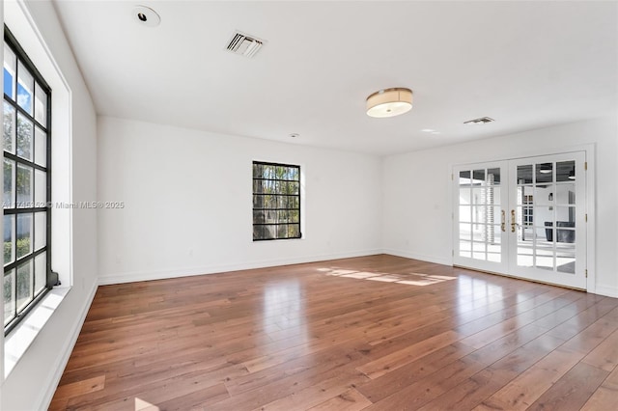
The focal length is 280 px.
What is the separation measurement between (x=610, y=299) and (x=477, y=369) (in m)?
3.29

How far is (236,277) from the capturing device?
4.85 m

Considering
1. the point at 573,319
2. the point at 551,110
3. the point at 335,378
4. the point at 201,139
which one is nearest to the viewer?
the point at 335,378

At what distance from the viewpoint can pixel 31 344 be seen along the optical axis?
149 cm

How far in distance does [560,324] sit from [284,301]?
10.1ft

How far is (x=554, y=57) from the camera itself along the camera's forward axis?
96.6 inches

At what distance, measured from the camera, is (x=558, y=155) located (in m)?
4.50

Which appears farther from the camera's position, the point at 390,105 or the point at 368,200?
the point at 368,200

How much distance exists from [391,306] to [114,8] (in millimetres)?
3865

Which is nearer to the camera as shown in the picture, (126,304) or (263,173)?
(126,304)

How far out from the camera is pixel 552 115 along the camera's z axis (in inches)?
156

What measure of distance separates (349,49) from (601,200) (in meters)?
4.45

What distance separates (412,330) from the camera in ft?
9.29

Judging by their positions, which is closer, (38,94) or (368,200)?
(38,94)

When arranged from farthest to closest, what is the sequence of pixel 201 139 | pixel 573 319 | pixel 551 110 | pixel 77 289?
pixel 201 139 → pixel 551 110 → pixel 573 319 → pixel 77 289

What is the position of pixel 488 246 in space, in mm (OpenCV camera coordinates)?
(3412, 782, 5367)

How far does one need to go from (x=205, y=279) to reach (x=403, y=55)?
13.9 feet

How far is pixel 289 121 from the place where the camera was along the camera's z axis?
4383mm

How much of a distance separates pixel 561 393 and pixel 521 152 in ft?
13.8

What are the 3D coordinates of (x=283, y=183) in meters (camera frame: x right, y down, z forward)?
(-0.56, -0.47, 6.14)

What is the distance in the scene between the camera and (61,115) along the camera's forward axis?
234 centimetres

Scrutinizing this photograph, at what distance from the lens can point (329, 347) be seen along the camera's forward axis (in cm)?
248

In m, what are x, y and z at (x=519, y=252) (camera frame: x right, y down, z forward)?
(3.69, 0.82, 4.93)
